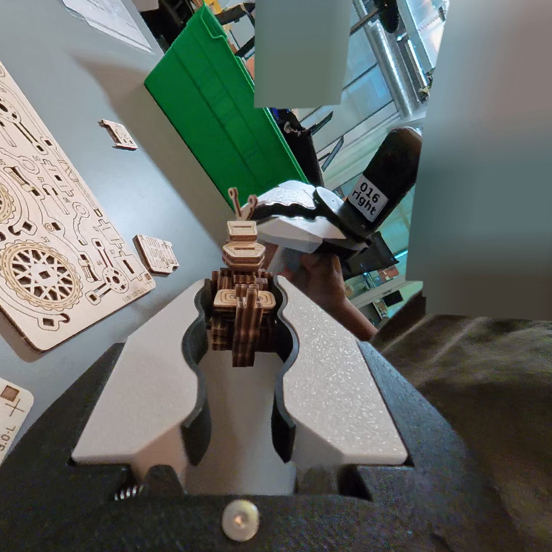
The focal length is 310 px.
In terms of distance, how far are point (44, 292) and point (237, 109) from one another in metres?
0.334

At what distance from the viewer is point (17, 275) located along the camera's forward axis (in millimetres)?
112

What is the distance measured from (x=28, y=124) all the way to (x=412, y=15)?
5505 millimetres

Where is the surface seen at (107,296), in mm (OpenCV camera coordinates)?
(-86, 11, 148)

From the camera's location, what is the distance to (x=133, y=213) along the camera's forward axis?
21.3 centimetres

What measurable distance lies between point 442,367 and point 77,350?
28.5cm

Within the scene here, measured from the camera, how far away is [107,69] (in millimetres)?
300

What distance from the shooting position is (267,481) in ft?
0.625

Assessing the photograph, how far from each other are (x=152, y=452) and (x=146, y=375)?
0.075 ft

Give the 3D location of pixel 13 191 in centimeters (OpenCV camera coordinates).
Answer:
(-11.7, -3.6, 13.1)

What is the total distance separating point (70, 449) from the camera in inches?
2.22

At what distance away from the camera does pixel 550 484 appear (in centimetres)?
18.1

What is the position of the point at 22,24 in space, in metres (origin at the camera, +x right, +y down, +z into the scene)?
(-0.170, -0.164, 0.209)

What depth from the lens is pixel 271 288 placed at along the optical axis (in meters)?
0.132

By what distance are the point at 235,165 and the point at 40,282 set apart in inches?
13.06

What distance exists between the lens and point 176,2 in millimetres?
2912

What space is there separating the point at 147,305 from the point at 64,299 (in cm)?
5.4

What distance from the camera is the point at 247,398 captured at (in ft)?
0.729
